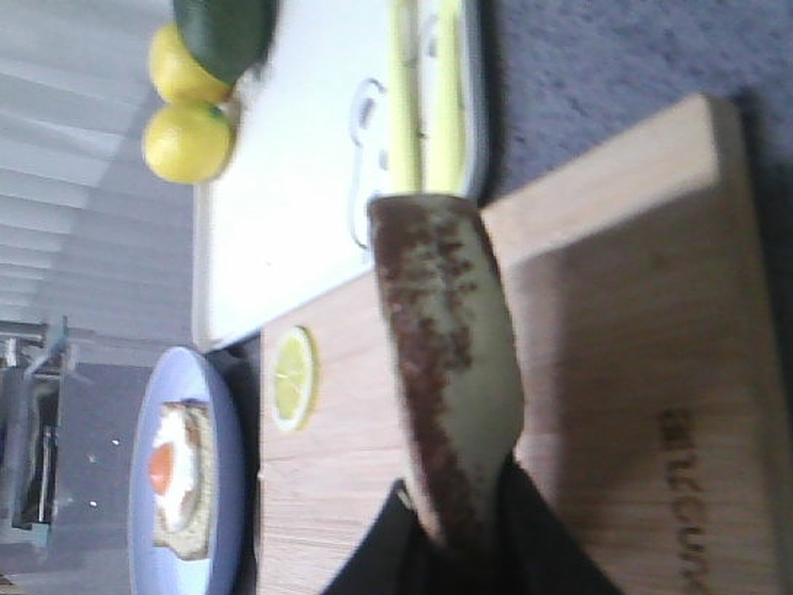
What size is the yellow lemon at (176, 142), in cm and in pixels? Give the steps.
True size ≈ 6.9 cm
Edge pixels: (143, 142), (232, 142)
Size in the image = 232 - 143 = 89 px
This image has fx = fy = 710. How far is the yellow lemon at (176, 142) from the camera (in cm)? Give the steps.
Distance = focal length * true size / size in the image = 710 * 6.9 / 89 = 55.0 cm
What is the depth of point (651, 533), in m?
0.200
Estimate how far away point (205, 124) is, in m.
0.551
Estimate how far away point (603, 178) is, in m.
0.228
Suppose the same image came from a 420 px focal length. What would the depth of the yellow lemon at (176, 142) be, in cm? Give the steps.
Distance = focal length * true size / size in the image = 420 * 6.9 / 89 = 32.6 cm
